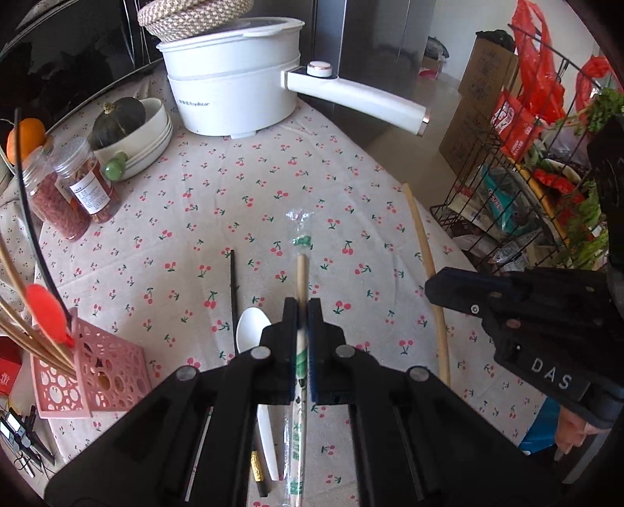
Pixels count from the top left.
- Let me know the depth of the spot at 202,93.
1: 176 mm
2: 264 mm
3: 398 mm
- 2
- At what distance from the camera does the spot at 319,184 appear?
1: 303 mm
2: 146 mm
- 1
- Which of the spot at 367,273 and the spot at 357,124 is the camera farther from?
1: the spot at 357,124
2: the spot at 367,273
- 1
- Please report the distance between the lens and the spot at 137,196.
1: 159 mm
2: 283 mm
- 2
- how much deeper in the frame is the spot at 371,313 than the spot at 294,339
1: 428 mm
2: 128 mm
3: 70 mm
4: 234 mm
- 2
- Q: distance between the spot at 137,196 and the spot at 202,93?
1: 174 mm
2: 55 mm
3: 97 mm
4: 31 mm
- 1
